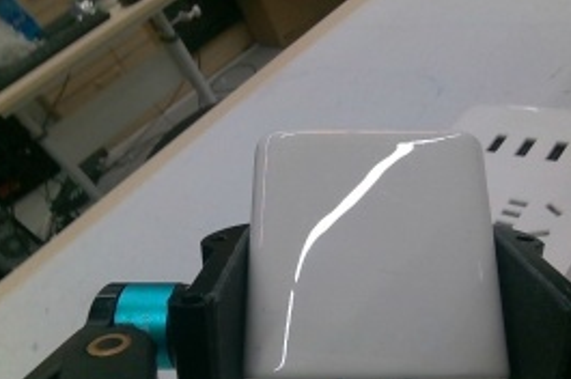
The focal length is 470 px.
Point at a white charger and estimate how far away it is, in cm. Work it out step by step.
Position in the image: (373, 315)
Opposite edges: (248, 302), (498, 302)
Span in the image = 498 - 248 = 250 px
True span ≈ 4.1 cm
Distance from the camera = focal length · true span / span in the image = 470 · 4.1 / 250 = 7.7 cm
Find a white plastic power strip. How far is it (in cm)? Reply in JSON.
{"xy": [565, 156], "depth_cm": 19.9}
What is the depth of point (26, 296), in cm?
35.3
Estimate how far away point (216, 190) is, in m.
0.351
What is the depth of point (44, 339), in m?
0.307
